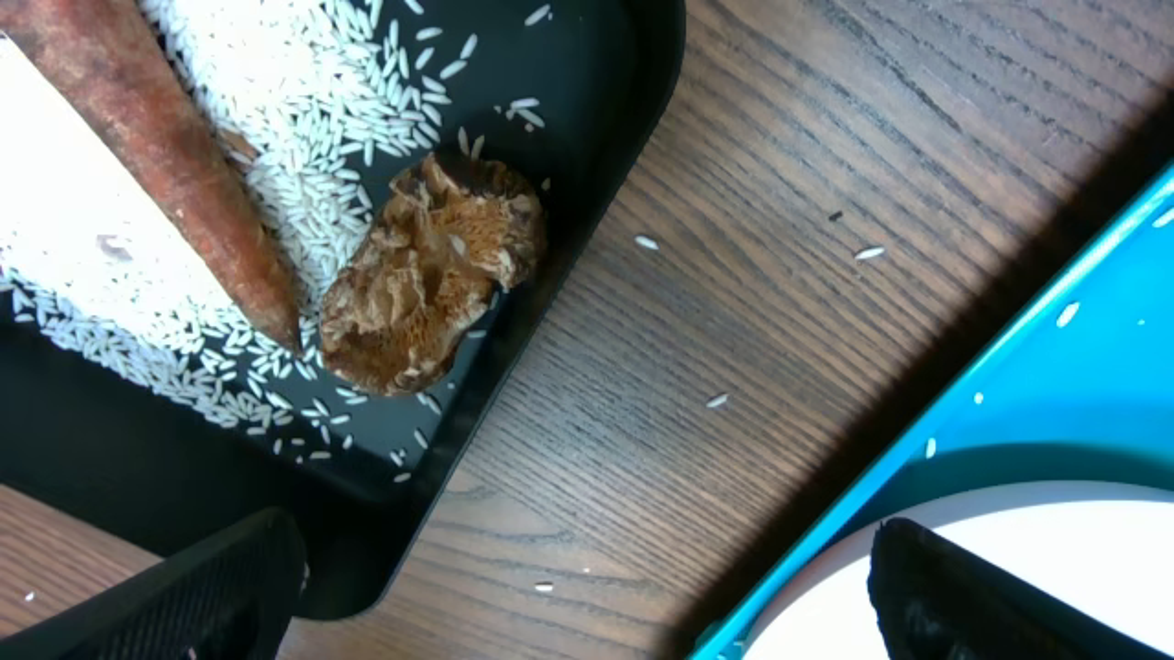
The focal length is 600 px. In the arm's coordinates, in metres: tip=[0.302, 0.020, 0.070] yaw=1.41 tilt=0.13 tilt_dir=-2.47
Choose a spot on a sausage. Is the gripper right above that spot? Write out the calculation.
Sausage: at (83, 37)
Going straight down, the gripper lands at: (612, 351)
Gap right in the image ≈ -0.113 m
Gap up in the image ≈ 0.079 m
Image right, in the arm's axes = (cos(yaw), sin(yaw)) = (cos(1.41), sin(1.41)) = (0.160, 0.987)
Image up, in the arm's axes = (-sin(yaw), cos(yaw)) = (-0.987, 0.160)
Move = gap right × image right + gap up × image up = -0.113 × (0.160, 0.987) + 0.079 × (-0.987, 0.160) = (-0.096, -0.099) m
Target = tip + move = (0.302, 0.020) + (-0.096, -0.099) = (0.206, -0.079) m
Distance to move = √((-0.096)² + (-0.099)²) = 0.138 m
Lined up (within 0.02 m)? 0.138 ≥ 0.02, so no
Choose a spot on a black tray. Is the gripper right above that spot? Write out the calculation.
Black tray: at (112, 451)
Going straight down, the gripper lands at: (612, 351)
Gap right in the image ≈ -0.145 m
Gap up in the image ≈ -0.030 m
Image right, in the arm's axes = (cos(yaw), sin(yaw)) = (cos(1.41), sin(1.41)) = (0.160, 0.987)
Image up, in the arm's axes = (-sin(yaw), cos(yaw)) = (-0.987, 0.160)
Move = gap right × image right + gap up × image up = -0.145 × (0.160, 0.987) + (-0.030) × (-0.987, 0.160) = (0.006, -0.148) m
Target = tip + move = (0.302, 0.020) + (0.006, -0.148) = (0.308, -0.128) m
Distance to move = √(0.006² + (-0.148)²) = 0.148 m
Lined up (within 0.02 m)? 0.148 ≥ 0.02, so no
